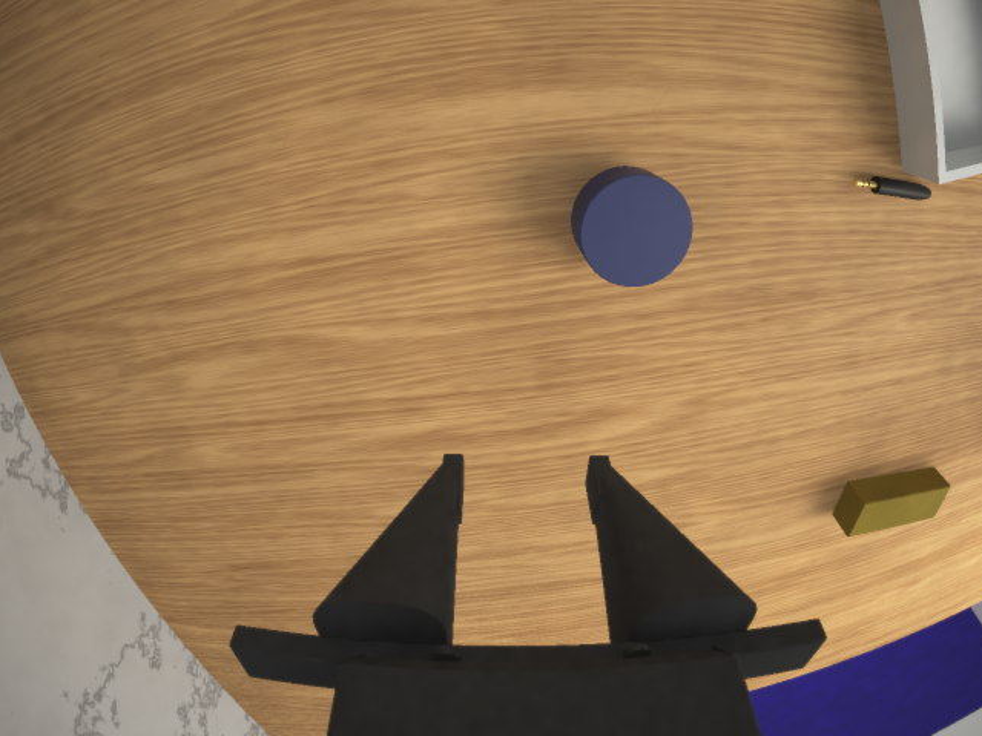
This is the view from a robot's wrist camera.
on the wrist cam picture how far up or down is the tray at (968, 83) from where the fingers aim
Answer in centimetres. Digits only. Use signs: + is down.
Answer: -12.8
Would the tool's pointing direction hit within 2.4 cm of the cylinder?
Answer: No.
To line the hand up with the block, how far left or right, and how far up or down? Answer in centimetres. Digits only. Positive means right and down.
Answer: +25.9, +13.8
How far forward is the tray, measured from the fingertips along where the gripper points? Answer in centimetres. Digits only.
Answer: 13.2
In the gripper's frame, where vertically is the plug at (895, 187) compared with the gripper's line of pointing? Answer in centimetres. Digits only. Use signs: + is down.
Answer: -6.2
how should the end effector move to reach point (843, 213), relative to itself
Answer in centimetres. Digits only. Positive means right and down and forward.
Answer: +16.6, -4.3, +12.9
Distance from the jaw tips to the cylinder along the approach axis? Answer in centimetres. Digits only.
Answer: 10.1
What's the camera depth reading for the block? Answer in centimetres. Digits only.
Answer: 31.0
